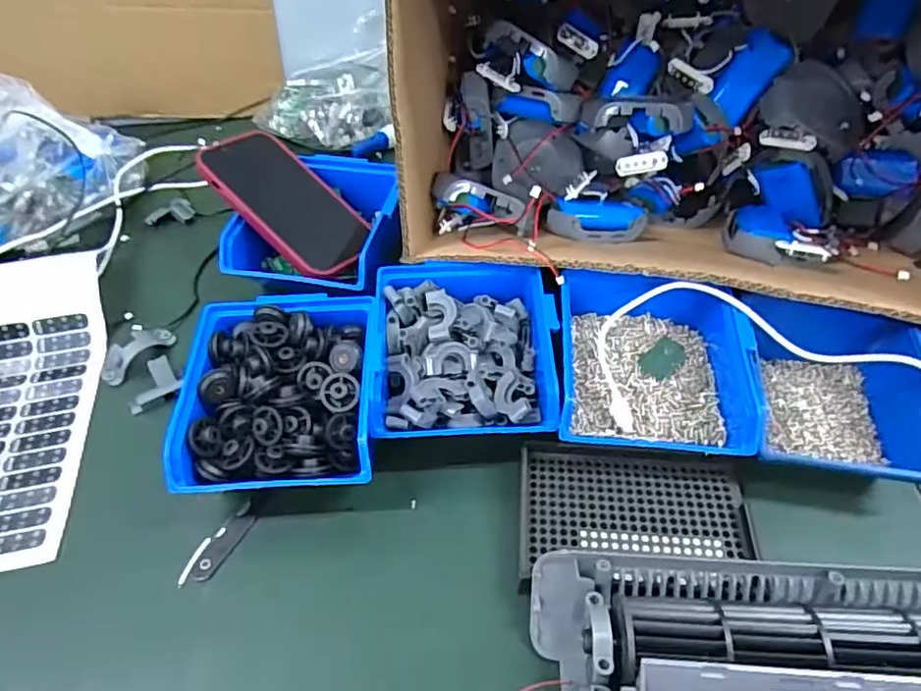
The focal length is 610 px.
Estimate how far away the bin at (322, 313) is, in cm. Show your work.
Endpoints: (166, 429), (370, 429)
Actual size ≈ 13.3 cm
Apparent size = 370 − 166 = 204 px
Distance from the camera = focal length × actual size ÷ apparent size = 610 × 13.3 ÷ 204 = 39.8 cm
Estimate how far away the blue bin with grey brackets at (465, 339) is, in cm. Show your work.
Endpoints: (373, 385), (559, 385)
Actual size ≈ 12.6 cm
Apparent size = 559 − 373 = 186 px
Distance from the camera = focal length × actual size ÷ apparent size = 610 × 12.6 ÷ 186 = 41.3 cm
